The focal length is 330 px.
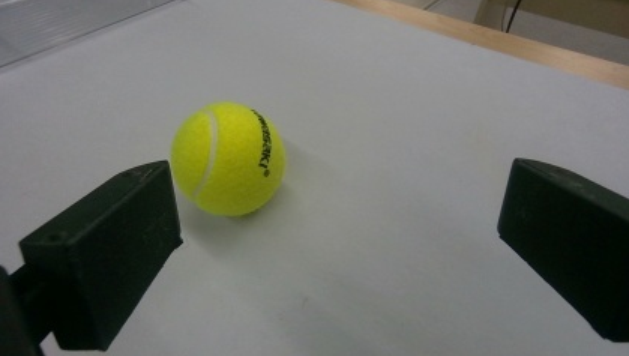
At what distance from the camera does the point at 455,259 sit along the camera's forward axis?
18.9cm

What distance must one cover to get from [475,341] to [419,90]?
0.214 metres

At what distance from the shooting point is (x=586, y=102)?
283mm

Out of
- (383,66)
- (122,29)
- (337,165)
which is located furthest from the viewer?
(122,29)

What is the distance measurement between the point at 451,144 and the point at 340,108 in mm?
96

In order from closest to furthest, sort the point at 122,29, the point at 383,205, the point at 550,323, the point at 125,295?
the point at 125,295, the point at 550,323, the point at 383,205, the point at 122,29

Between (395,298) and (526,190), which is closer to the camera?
(526,190)

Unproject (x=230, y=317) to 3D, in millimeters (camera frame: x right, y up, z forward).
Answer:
(-44, -73, 169)

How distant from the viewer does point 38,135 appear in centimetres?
25.9

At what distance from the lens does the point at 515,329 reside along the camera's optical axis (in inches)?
6.44

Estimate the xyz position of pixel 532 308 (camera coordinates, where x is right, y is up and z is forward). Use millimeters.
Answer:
(114, -68, 170)

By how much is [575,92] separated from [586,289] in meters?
0.307

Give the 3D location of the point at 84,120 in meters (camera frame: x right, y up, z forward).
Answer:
(-0.193, 0.048, 0.272)

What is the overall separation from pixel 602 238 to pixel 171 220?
0.314ft

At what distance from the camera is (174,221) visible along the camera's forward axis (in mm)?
86

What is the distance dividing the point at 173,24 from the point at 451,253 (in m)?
0.392

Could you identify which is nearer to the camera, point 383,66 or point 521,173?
point 521,173

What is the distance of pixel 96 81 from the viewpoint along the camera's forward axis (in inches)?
12.16

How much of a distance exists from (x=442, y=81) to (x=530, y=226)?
0.858ft

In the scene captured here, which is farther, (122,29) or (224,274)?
(122,29)

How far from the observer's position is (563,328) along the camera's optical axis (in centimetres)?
16.3

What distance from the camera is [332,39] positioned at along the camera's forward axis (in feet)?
1.208

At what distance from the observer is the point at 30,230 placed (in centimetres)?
20.2
